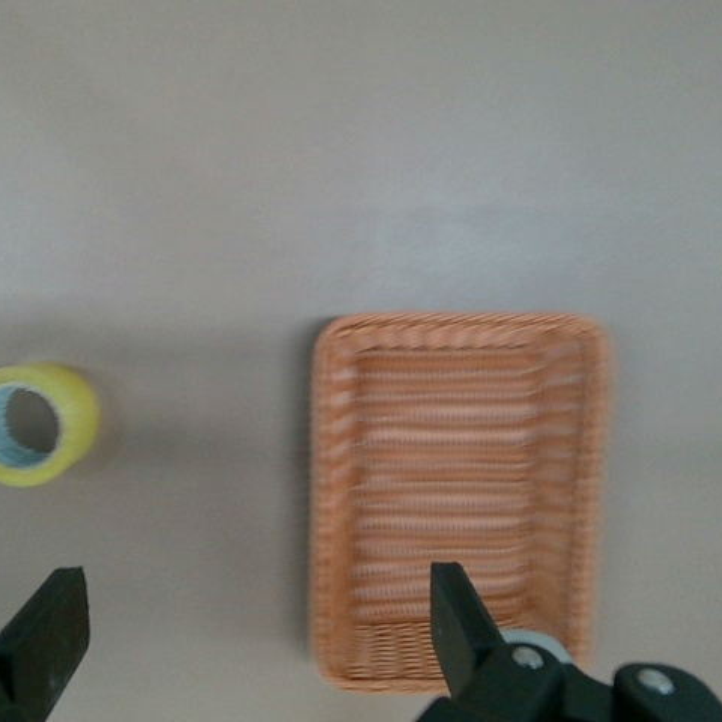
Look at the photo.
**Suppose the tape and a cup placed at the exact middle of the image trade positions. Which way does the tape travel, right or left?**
right

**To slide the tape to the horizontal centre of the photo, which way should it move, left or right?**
right

